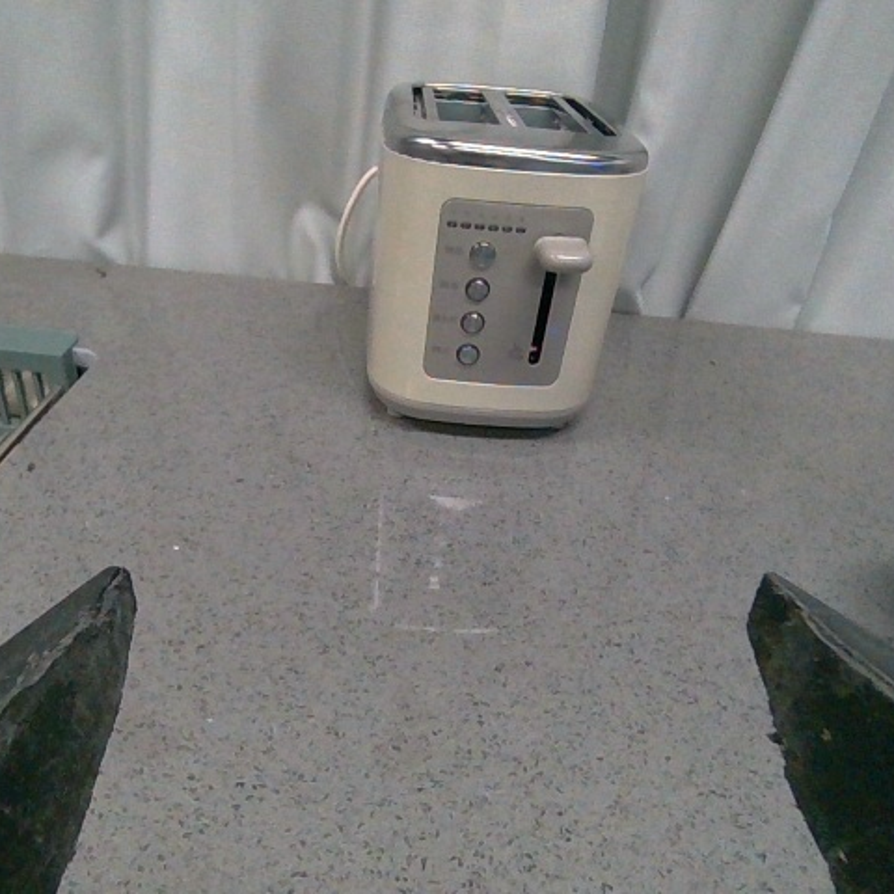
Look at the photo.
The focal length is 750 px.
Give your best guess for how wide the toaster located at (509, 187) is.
144 mm

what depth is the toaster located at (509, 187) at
397 mm

